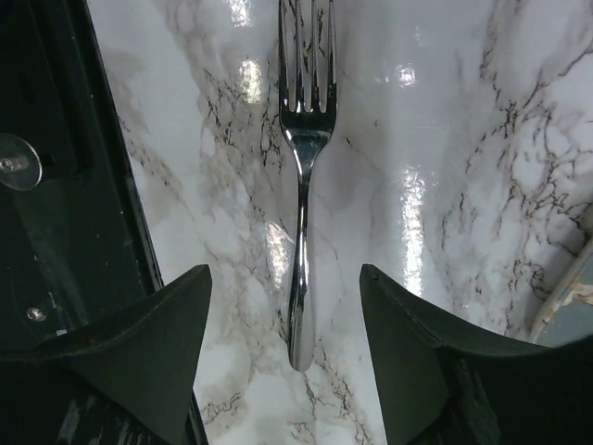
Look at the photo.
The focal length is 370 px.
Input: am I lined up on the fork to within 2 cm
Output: No.
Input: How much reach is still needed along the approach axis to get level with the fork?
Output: Still 6.0 cm.
